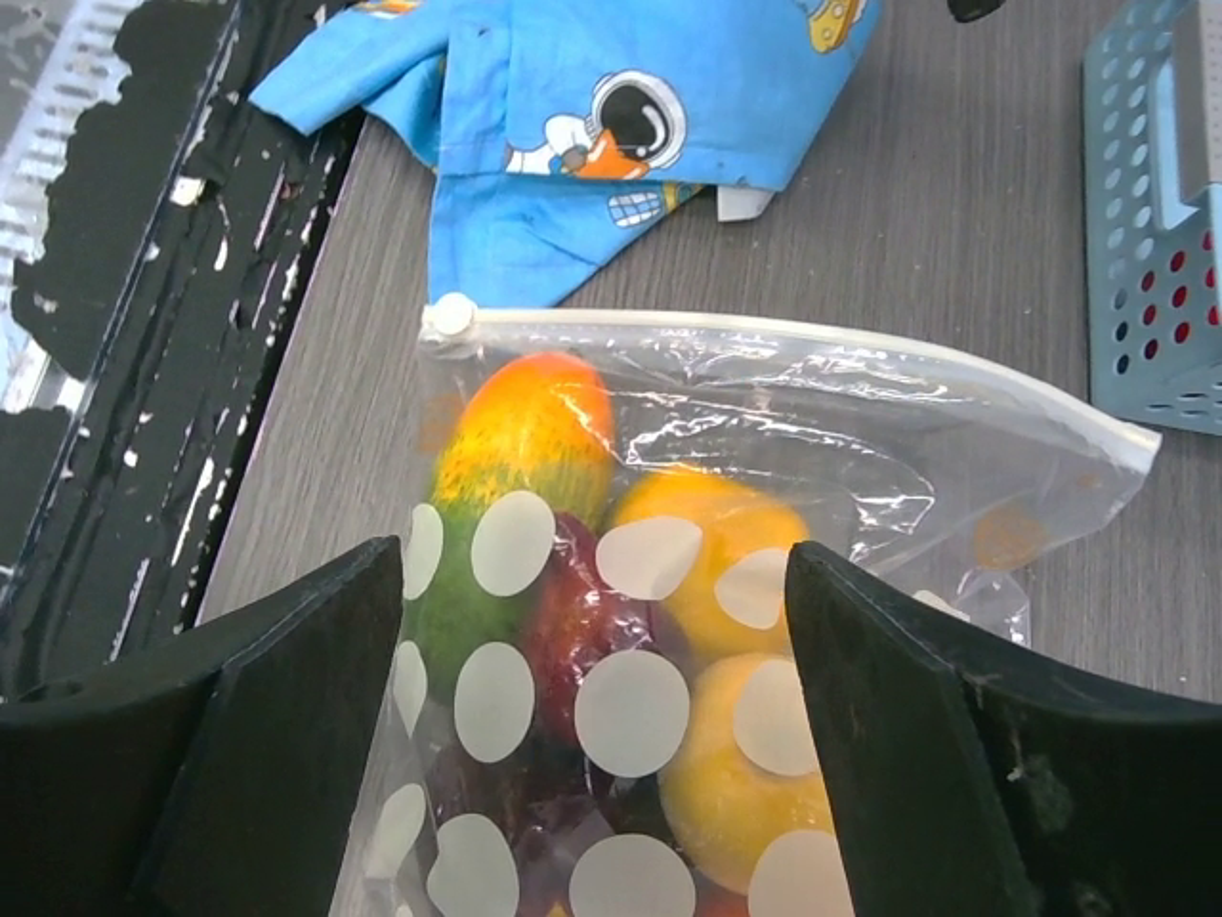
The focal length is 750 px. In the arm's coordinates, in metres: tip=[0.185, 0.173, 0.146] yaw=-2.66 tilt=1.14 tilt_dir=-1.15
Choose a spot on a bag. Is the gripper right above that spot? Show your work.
Bag: at (596, 746)
Where the gripper would land: (567, 582)
Offset right in the image ≈ 0.006 m
Offset up in the image ≈ -0.039 m
Image right, in the arm's axes = (cos(yaw), sin(yaw)) = (cos(-2.66), sin(-2.66)) = (-0.886, -0.463)
Image up, in the arm's axes = (-sin(yaw), cos(yaw)) = (0.463, -0.886)
Move = offset right × image right + offset up × image up = 0.006 × (-0.886, -0.463) + (-0.039) × (0.463, -0.886) = (-0.023, 0.032) m
Target = tip + move = (0.185, 0.173) + (-0.023, 0.032) = (0.162, 0.205) m
Length of the move = √((-0.023)² + 0.032²) = 0.039 m
Lined up (within 0.02 m)? 0.039 ≥ 0.02, so no
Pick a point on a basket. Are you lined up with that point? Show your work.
Basket: at (1152, 100)
Where the gripper would land: (567, 582)
Offset right in the image ≈ 0.240 m
Offset up in the image ≈ 0.202 m
Image right, in the arm's axes = (cos(yaw), sin(yaw)) = (cos(-2.66), sin(-2.66)) = (-0.886, -0.463)
Image up, in the arm's axes = (-sin(yaw), cos(yaw)) = (0.463, -0.886)
Move = offset right × image right + offset up × image up = 0.240 × (-0.886, -0.463) + 0.202 × (0.463, -0.886) = (-0.119, -0.290) m
Target = tip + move = (0.185, 0.173) + (-0.119, -0.290) = (0.066, -0.117) m
Length of the move = √((-0.119)² + (-0.290)²) = 0.313 m
Lined up (within 0.02 m)? 0.313 ≥ 0.02, so no
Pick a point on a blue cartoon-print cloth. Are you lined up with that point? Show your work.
Blue cartoon-print cloth: at (566, 123)
Where the gripper would land: (567, 582)
Offset right in the image ≈ 0.003 m
Offset up in the image ≈ 0.185 m
Image right, in the arm's axes = (cos(yaw), sin(yaw)) = (cos(-2.66), sin(-2.66)) = (-0.886, -0.463)
Image up, in the arm's axes = (-sin(yaw), cos(yaw)) = (0.463, -0.886)
Move = offset right × image right + offset up × image up = 0.003 × (-0.886, -0.463) + 0.185 × (0.463, -0.886) = (0.083, -0.165) m
Target = tip + move = (0.185, 0.173) + (0.083, -0.165) = (0.268, 0.008) m
Length of the move = √(0.083² + (-0.165)²) = 0.185 m
Lined up (within 0.02 m)? 0.185 ≥ 0.02, so no
